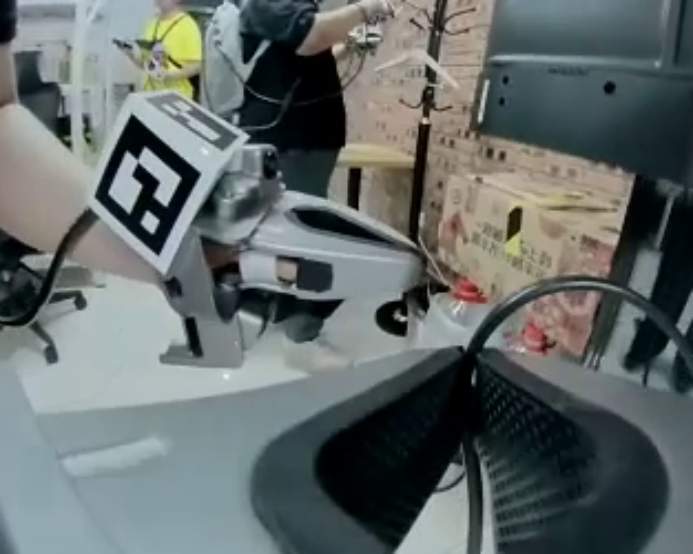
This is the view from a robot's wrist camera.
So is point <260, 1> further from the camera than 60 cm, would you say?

yes

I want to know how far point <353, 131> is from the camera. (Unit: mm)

2485 mm

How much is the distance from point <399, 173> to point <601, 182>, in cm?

129.5 cm

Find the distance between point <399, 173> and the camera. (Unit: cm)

195.1 cm

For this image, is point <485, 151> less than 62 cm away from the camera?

no

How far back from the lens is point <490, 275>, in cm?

85.6 cm

